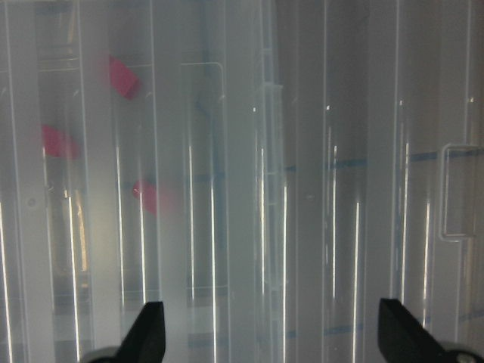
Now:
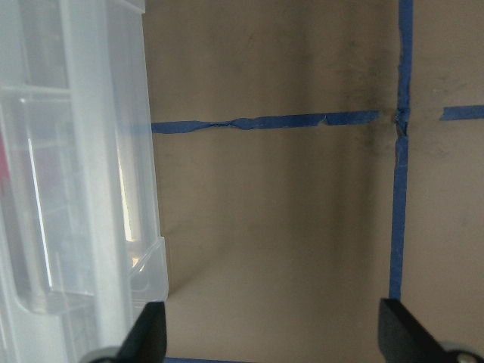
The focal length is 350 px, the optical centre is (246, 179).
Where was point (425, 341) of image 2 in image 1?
on the gripper
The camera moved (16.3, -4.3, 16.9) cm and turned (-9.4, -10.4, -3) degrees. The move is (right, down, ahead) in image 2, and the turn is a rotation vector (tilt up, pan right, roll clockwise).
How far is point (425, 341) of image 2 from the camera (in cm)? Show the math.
Match in image 1: it moves with the camera, so can't triangulate
Depth by eye: about 11.2 cm
